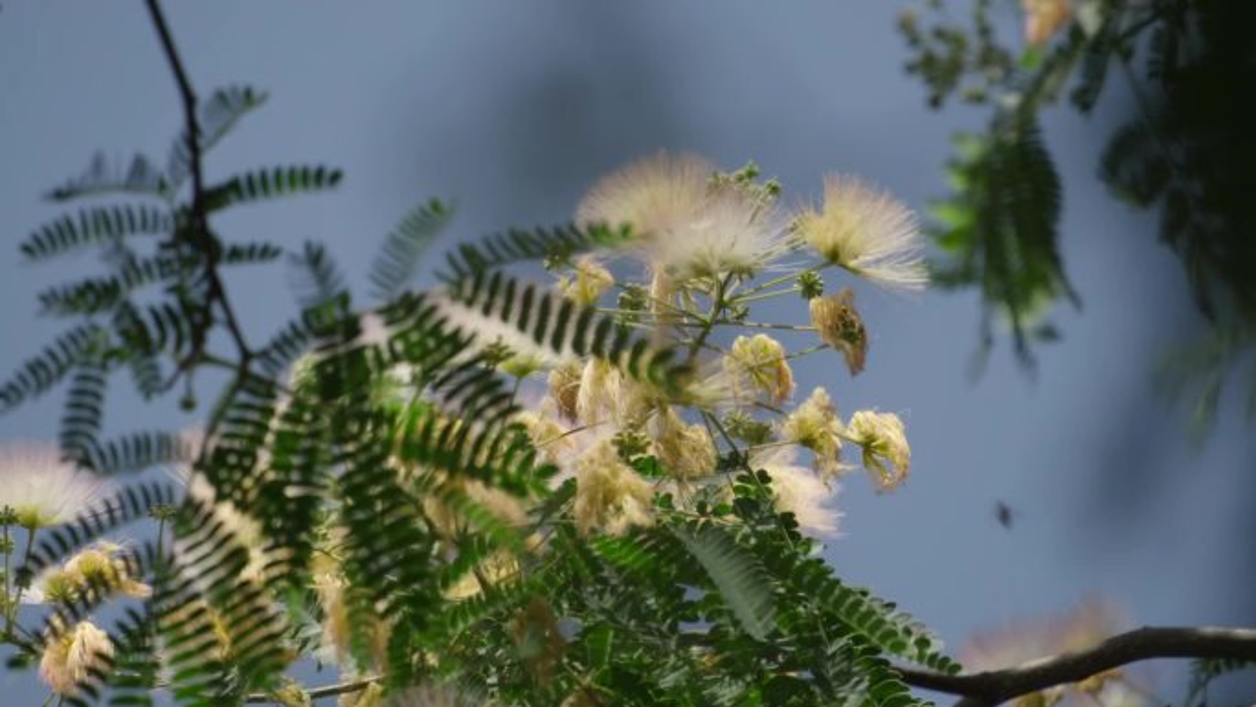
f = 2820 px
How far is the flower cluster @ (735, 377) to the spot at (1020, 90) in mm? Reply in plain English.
Measured point to point, the flower cluster @ (735, 377) and the spot at (1020, 90) are 358 mm apart.
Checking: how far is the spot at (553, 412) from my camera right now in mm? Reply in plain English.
The spot at (553, 412) lies at roughly 873 mm from the camera.
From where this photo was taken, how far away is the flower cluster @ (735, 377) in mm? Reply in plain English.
From the lens, the flower cluster @ (735, 377) is about 857 mm away.
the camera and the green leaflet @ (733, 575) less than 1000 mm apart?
Yes.
